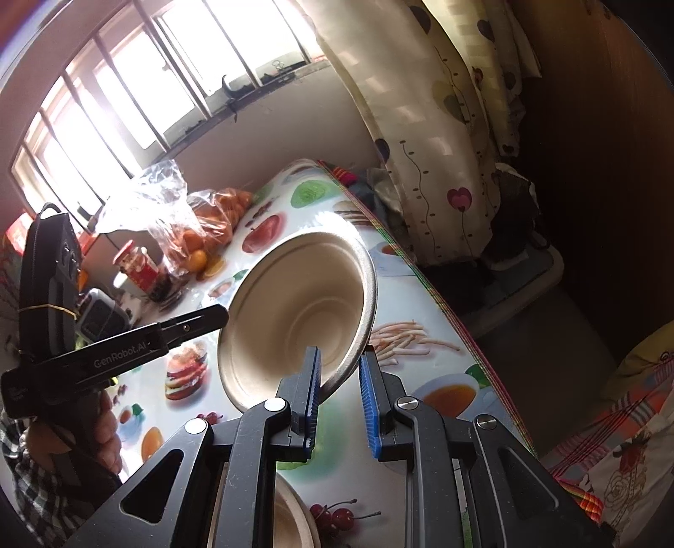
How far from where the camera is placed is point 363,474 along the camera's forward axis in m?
0.148

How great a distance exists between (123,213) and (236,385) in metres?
0.519

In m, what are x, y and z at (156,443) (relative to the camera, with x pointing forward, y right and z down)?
(0.234, -0.238, 0.206)

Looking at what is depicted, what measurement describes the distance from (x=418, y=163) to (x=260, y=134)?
393 mm

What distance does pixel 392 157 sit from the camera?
0.381 m

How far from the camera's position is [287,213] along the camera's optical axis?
0.411m

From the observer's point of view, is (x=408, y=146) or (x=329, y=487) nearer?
(x=329, y=487)

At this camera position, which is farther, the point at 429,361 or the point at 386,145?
the point at 386,145

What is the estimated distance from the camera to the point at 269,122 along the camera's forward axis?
519 mm

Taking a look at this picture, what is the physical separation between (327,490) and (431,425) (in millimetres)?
142

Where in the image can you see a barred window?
(126, 97)

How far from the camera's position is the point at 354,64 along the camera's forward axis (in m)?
0.290

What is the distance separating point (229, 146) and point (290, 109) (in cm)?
17.2

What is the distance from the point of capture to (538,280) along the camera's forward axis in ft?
1.626

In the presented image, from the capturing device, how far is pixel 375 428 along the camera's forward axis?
7.2cm

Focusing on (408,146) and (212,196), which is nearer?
(408,146)

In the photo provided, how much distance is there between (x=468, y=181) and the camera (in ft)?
1.131

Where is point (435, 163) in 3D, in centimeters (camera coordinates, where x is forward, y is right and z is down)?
(35.4, 15.5, -19.4)
